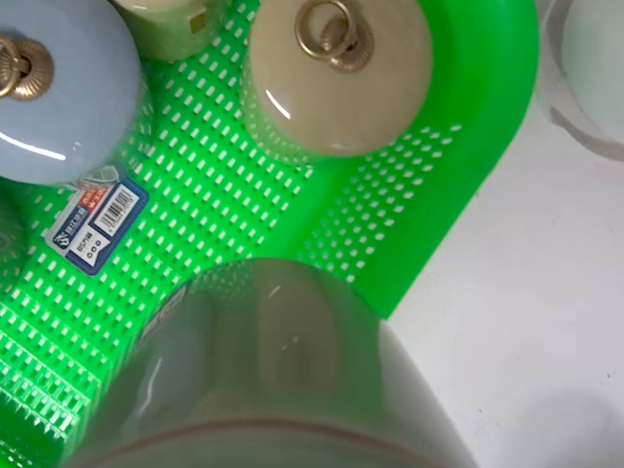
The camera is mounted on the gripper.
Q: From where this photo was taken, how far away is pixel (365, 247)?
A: 9.3 inches
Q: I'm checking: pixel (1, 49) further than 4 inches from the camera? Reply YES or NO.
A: YES
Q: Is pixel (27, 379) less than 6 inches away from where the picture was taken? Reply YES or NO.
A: NO
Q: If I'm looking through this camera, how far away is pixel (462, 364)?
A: 13.1 inches
